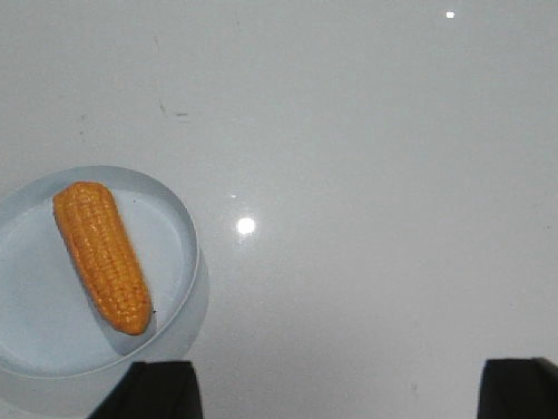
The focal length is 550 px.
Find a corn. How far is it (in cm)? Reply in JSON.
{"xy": [90, 225], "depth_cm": 41.5}
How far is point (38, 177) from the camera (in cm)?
48.5
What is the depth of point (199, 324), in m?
0.425
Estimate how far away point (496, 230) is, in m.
0.469
